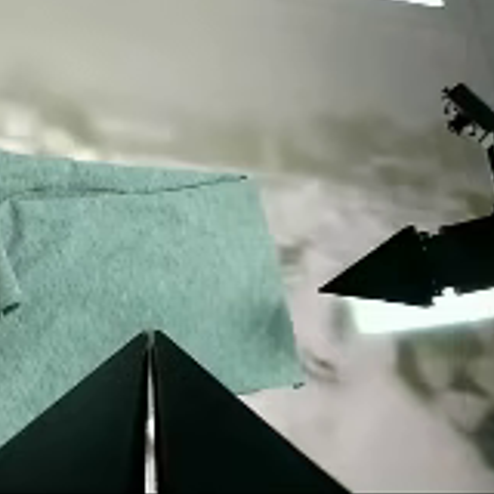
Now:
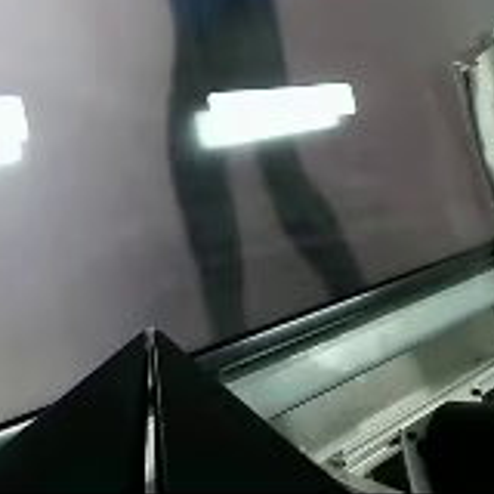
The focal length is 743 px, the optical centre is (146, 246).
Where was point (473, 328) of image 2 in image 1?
out of view
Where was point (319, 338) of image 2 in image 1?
out of view
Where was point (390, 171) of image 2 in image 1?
out of view
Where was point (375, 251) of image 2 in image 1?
out of view
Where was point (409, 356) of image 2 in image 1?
out of view
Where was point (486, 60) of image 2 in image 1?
out of view
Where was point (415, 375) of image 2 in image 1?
out of view
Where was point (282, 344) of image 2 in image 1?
out of view
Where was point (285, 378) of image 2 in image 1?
out of view
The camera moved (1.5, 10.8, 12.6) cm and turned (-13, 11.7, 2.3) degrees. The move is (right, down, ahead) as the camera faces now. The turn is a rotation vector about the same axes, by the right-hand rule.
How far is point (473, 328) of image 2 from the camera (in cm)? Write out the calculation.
Same point in image 1: out of view, so can't triangulate
Depth by eye ≈ 81.0 cm
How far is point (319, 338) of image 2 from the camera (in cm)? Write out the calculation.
Same point in image 1: out of view, so can't triangulate
Depth by eye ≈ 64.7 cm
